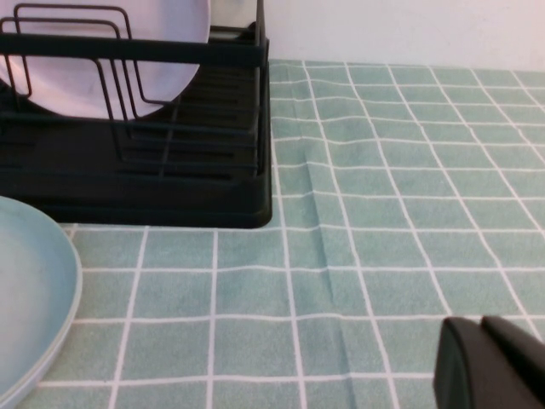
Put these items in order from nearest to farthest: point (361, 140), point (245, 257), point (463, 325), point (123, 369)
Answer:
point (463, 325) < point (123, 369) < point (245, 257) < point (361, 140)

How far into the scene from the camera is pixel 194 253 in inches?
13.89

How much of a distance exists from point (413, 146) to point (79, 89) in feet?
0.986

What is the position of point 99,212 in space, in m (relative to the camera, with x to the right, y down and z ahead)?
(-0.118, 0.001, 0.366)

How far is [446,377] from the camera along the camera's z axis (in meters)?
0.107

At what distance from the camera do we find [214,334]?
304 millimetres

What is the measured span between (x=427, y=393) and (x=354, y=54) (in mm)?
444

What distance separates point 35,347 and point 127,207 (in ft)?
0.379

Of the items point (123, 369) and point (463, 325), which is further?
point (123, 369)

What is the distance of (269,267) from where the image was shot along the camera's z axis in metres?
0.348

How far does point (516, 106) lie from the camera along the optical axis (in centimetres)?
56.6

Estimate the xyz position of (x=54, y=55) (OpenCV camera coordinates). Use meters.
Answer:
(-0.120, -0.088, 0.296)

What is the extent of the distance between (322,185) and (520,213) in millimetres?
161

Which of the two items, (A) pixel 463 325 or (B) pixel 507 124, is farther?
(B) pixel 507 124

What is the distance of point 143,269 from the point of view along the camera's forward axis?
338mm

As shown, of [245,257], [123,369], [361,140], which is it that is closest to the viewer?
[123,369]

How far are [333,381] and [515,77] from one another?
1.649 feet

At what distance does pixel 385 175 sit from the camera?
444mm

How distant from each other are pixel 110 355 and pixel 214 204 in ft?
0.409

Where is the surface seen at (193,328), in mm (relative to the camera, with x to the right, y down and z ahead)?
(-43, 70, 306)

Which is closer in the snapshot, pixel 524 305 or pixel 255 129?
pixel 524 305

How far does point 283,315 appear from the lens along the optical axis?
31.9cm

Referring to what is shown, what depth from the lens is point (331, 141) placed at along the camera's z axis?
18.93 inches
